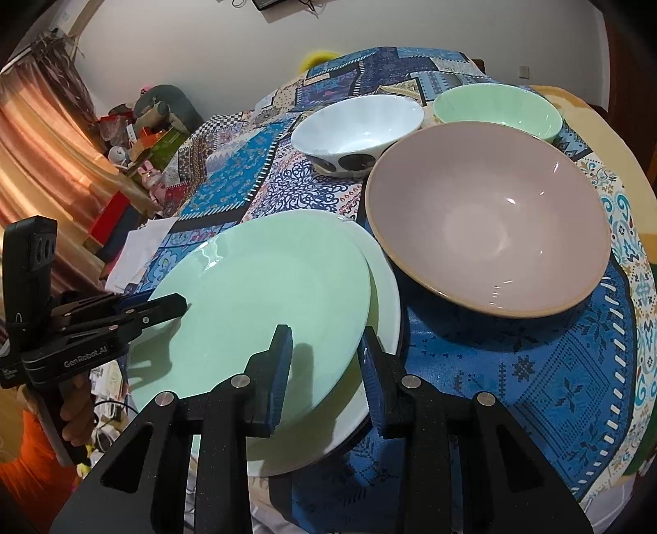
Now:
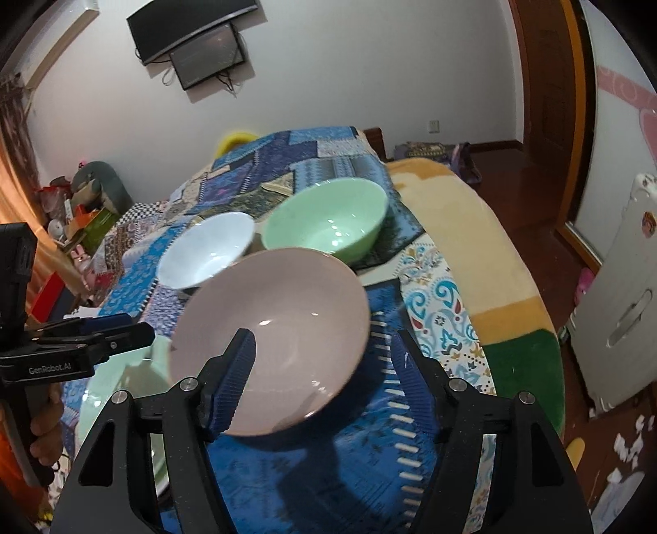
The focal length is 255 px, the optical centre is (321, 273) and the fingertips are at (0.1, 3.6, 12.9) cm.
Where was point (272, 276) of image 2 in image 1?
[473, 150]
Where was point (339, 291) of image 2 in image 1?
[557, 176]
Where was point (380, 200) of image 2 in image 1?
[551, 110]
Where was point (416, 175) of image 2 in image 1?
[567, 100]
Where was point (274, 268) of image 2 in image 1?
[475, 142]
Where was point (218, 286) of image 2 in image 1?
[411, 148]
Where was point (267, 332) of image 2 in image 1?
[465, 214]
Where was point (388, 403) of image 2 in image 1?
[605, 297]
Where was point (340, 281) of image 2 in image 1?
[557, 167]
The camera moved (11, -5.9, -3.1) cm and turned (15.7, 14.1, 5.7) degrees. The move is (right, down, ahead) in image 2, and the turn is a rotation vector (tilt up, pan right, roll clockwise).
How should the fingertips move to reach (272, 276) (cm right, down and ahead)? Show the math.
Same point in image 1: (473, 150)
Lens distortion: too large to triangulate
Depth ≈ 22.4 cm
Right of the camera = (x - centre x) × depth / focal length = (272 - 321) × 22.4 / 255 = -4.3 cm
Down from the camera = (y - centre y) × depth / focal length = (276 - 273) × 22.4 / 255 = 0.3 cm
Offset = (right, down, depth) - fingertips = (-4.3, 0.3, 22.4) - (0.1, 3.6, 12.9) = (-4.4, -3.3, 9.5) cm
If I closed now, would that point be between the fingertips? no
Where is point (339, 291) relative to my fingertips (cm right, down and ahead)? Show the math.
Same point in image 1: (557, 176)
Lens distortion: too large to triangulate
Depth ≈ 18.7 cm
Right of the camera = (x - centre x) × depth / focal length = (339 - 321) × 18.7 / 255 = 1.3 cm
Down from the camera = (y - centre y) × depth / focal length = (291 - 273) × 18.7 / 255 = 1.3 cm
Offset = (right, down, depth) - fingertips = (1.3, 1.3, 18.7) - (0.1, 3.6, 12.9) = (1.2, -2.3, 5.8) cm
If I closed now, would that point be between the fingertips? no
